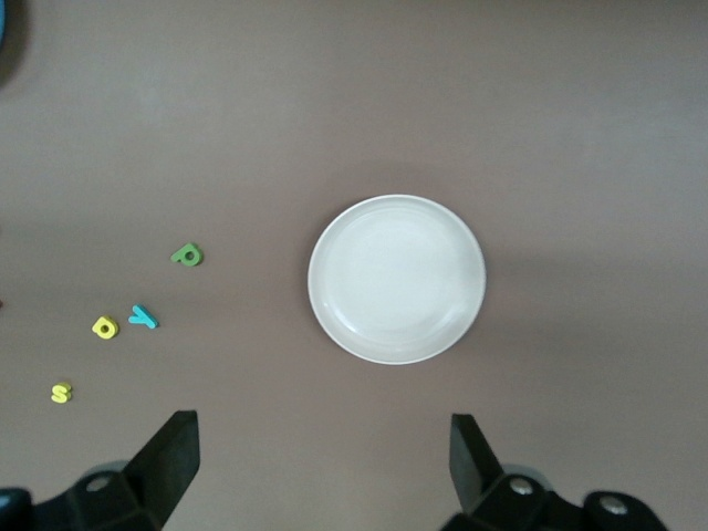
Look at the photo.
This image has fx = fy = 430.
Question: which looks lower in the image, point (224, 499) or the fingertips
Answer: point (224, 499)

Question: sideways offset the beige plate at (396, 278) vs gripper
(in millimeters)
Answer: 60 to the right

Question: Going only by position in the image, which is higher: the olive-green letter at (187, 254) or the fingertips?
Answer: the olive-green letter at (187, 254)

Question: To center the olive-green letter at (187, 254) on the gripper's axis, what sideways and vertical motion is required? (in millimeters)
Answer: 187 to the left and 34 up

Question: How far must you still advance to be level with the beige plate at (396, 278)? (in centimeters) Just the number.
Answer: 34.1

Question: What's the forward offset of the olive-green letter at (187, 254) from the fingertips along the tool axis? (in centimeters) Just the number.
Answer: 35.1

